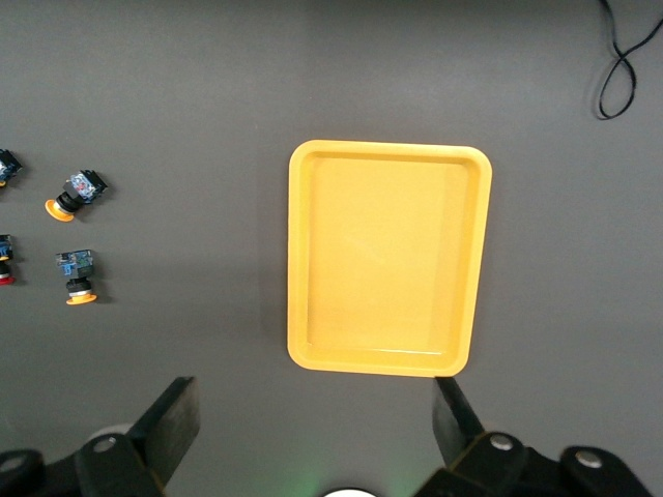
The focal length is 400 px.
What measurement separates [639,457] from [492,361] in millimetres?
293

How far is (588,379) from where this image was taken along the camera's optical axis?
61.1cm

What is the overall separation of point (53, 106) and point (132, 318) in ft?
1.091

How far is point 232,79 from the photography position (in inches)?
21.34

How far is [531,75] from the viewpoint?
517 millimetres

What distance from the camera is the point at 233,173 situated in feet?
1.877

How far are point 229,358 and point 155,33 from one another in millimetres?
484

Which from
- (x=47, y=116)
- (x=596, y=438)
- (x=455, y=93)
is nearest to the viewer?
(x=455, y=93)

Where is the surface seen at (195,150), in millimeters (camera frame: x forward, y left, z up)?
(568, 198, 142)

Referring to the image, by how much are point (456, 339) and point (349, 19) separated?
0.467 m

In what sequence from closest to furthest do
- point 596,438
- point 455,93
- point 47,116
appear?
point 455,93 < point 47,116 < point 596,438

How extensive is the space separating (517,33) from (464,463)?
0.563 m

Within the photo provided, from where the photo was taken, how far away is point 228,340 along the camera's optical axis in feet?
2.086

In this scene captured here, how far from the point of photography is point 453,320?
598 mm

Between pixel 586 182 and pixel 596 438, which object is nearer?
pixel 586 182

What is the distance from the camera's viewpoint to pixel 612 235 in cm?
55.8

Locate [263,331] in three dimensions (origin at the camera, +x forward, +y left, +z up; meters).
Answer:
(0.628, 0.111, -0.128)

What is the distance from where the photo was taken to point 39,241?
0.619 metres

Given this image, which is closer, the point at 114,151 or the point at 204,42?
the point at 204,42

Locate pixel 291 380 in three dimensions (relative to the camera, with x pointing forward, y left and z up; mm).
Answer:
(645, 69, -210)

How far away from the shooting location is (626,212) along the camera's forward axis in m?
0.549

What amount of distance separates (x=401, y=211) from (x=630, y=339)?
0.395 metres

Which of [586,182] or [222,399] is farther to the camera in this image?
[222,399]
